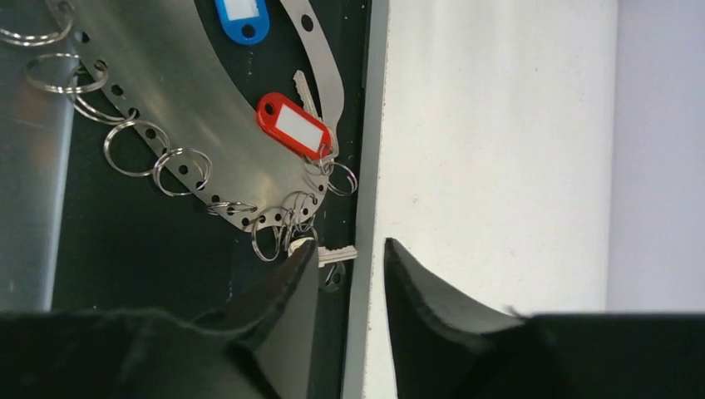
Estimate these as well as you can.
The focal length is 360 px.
[request] How much approach distance remains between the fingertips and the red tag at 291,126, in inches? Answer in JSON.
[reply] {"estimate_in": 2.9}
[request] which one closer to gripper, the blue tag at 241,17 or the black ledge at 125,249? Answer in JSON.
[reply] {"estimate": "black ledge"}
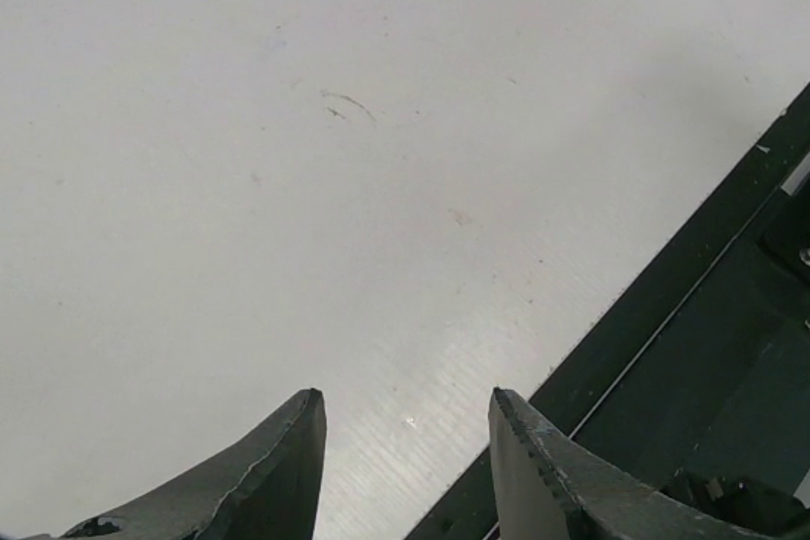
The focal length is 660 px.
[request] How much approach distance remains between the fingertips and the dark strip at 660,316, in inches? Answer in JSON.
[reply] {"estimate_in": 8.3}
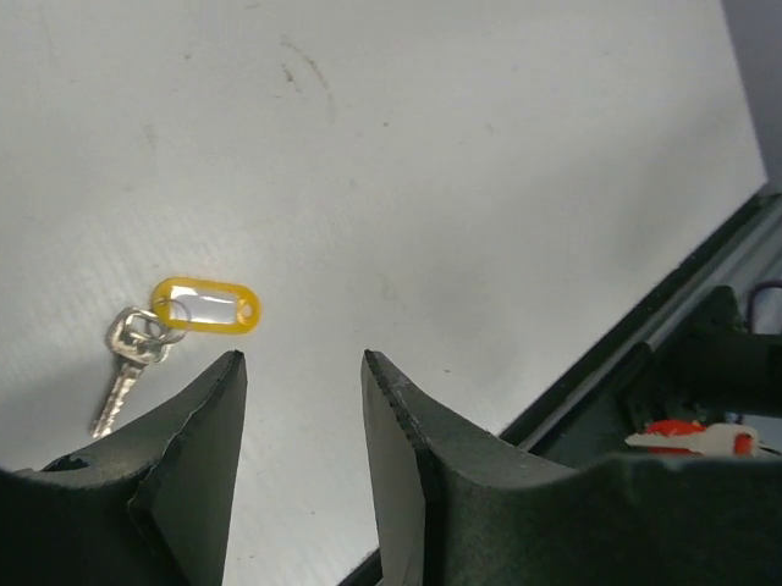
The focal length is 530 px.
[request] How much approach distance remains between the fingertips and the silver key at 125,369, in inches? Answer in JSON.
[reply] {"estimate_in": 1.4}
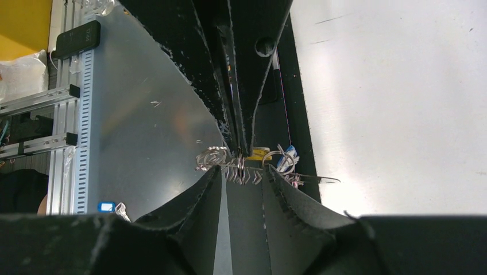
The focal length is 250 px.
[request] How much approach distance remains between the fingertips and the yellow tag at 259,153, in inches? Answer in JSON.
[reply] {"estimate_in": 1.0}
